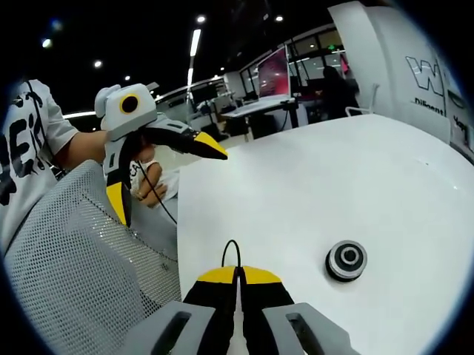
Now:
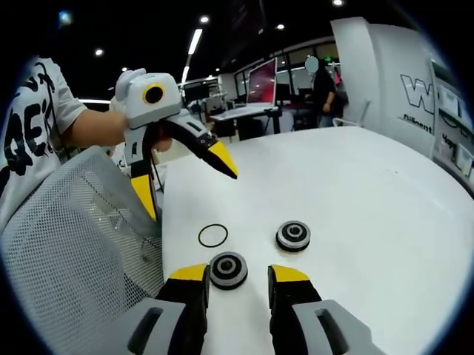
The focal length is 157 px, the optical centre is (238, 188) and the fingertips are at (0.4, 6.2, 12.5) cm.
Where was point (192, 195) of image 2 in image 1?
[207, 200]
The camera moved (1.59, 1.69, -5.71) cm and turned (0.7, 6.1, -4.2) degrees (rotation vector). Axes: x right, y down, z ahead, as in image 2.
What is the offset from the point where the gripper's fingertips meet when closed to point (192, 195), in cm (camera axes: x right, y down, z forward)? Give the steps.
Match in image 1: (207, 200)
Lens distortion: small
Without the rotation = (207, 200) rotated by (-0.7, -6.1, 4.2) degrees = (188, 199)
Shift in x = 188 - 192 = -4 px, too small to triangulate
Depth: about 31.2 cm
Right of the camera: about -9.4 cm
Down from the camera: about 1.6 cm
From the fingertips = (right, down, depth) - fingertips = (-9.4, 1.6, 31.2) - (0.4, 6.2, 12.5) = (-9.8, -4.6, 18.7) cm
Between the fingers? no
